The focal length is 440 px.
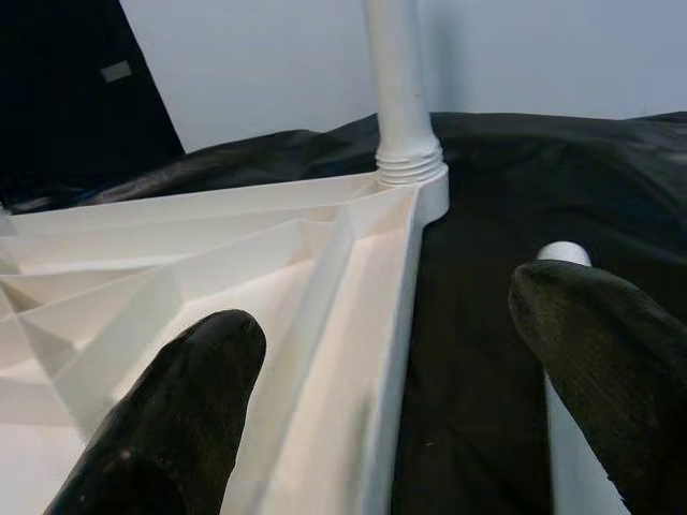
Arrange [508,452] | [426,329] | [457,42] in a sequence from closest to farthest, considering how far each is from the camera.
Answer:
[508,452], [426,329], [457,42]

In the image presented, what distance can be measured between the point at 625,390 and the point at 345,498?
0.427 feet

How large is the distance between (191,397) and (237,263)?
25.0cm

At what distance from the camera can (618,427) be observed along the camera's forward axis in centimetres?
6.9

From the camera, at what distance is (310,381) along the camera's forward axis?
0.725 feet

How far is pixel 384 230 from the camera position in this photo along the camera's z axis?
322mm

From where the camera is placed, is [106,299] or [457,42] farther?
[457,42]

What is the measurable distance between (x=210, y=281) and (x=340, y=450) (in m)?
0.171

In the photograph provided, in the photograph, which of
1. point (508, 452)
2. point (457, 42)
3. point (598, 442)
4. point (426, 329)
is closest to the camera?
point (598, 442)

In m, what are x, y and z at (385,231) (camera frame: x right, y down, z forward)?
(0.031, -0.016, 0.322)

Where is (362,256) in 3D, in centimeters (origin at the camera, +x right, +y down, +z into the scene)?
(1.3, 0.3, 30.4)

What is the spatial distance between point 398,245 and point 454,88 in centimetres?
33.6

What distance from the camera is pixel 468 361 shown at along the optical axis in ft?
0.783

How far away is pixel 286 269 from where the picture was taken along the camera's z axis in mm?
322

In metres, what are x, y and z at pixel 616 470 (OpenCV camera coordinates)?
(0.043, 0.035, 0.069)

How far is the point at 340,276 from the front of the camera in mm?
287

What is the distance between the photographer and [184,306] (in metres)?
0.309

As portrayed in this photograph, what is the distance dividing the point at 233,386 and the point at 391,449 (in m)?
0.129

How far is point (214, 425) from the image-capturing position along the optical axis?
0.075 m

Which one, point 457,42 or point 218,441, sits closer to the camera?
point 218,441

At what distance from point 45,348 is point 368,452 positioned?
227 mm

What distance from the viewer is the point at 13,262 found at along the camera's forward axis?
402mm

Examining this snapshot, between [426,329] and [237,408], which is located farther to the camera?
[426,329]
